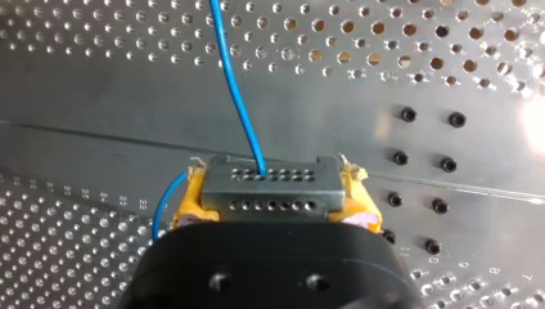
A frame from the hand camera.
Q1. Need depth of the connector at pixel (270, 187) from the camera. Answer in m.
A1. 0.118 m

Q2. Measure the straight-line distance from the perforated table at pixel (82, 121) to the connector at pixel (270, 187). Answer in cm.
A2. 28.4 cm

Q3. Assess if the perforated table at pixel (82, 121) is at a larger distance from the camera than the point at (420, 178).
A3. Yes

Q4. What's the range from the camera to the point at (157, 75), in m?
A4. 0.314 m

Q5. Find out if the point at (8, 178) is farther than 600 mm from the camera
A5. No

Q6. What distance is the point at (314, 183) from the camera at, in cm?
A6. 12.0 cm

